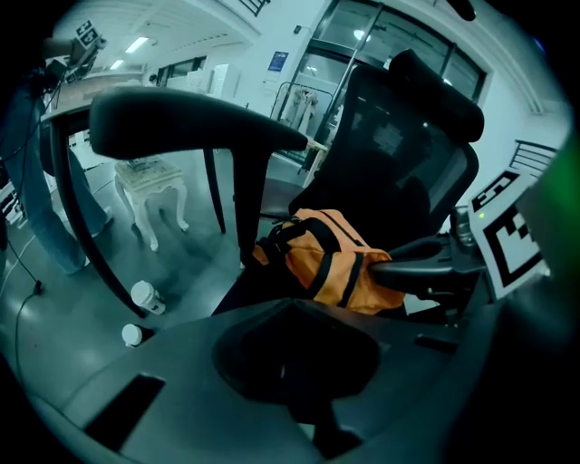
1. Say whether the spot at pixel (265, 216) is located less than 0.3 m from the camera that shot this.
no
2. Using depth, how far is the spot at pixel (164, 198) from the spot at pixel (229, 169)? Answer in a sentence.
The vector from the spot at pixel (164, 198) to the spot at pixel (229, 169) has a length of 1.02 m.
3. How far does the spot at pixel (227, 179) lie from the point of view of this shot? Answer in a sentence.
The estimated depth of the spot at pixel (227, 179) from the camera is 1.46 m.
4. From the camera's point of view, how much farther is the spot at pixel (275, 164) than the spot at pixel (221, 174)? Answer in a sentence.
The difference in camera distance, the spot at pixel (275, 164) minus the spot at pixel (221, 174), is 0.96 m.
5. What's the depth of the spot at pixel (191, 242) in this frame? Answer in a sentence.
Along the camera's viewing axis, the spot at pixel (191, 242) is 0.73 m out.
6. Estimate how far from the lens the spot at pixel (164, 198) is. Answer in a sentence.
Along the camera's viewing axis, the spot at pixel (164, 198) is 0.88 m out.
7. Give the depth of the spot at pixel (229, 169) relative to the camera. Answer in a sentence.
From the viewpoint of this photo, the spot at pixel (229, 169) is 1.69 m away.
